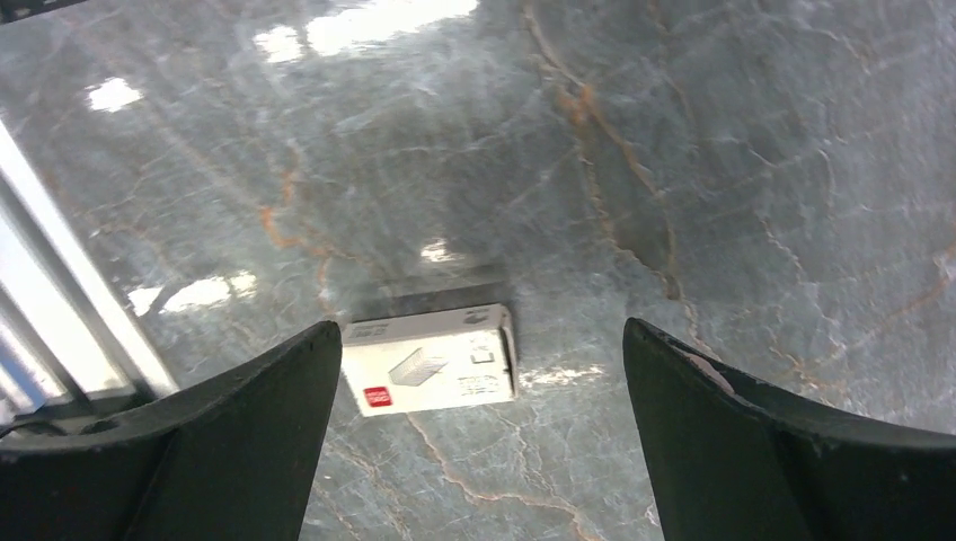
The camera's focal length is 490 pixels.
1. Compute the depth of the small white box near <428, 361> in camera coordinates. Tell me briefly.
Its depth is about 15.8 centimetres.
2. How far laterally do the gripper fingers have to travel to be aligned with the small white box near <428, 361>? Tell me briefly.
Around 1.6 centimetres to the left.
